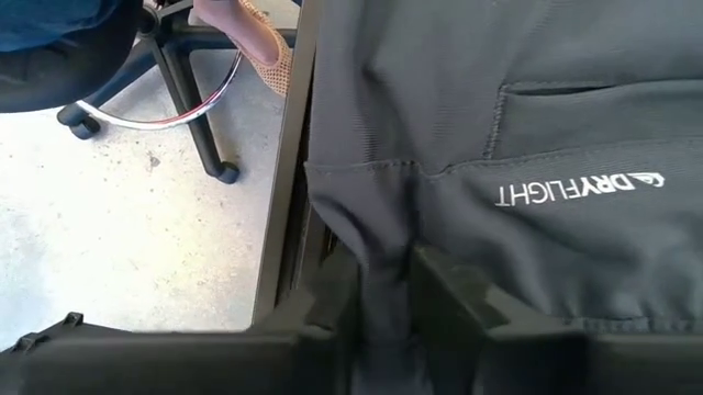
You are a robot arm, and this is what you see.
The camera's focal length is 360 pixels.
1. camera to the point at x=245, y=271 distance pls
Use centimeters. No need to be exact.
Roughly 109cm from the viewpoint.
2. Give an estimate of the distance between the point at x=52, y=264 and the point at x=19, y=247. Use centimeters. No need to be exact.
Close to 12cm.
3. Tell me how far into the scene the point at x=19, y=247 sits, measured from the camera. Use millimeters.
The camera is 1114mm from the point at x=19, y=247.
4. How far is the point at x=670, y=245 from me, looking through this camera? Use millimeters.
Around 101mm.
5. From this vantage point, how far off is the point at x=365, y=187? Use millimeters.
The depth is 98mm.
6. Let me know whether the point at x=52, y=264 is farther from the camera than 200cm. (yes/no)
no
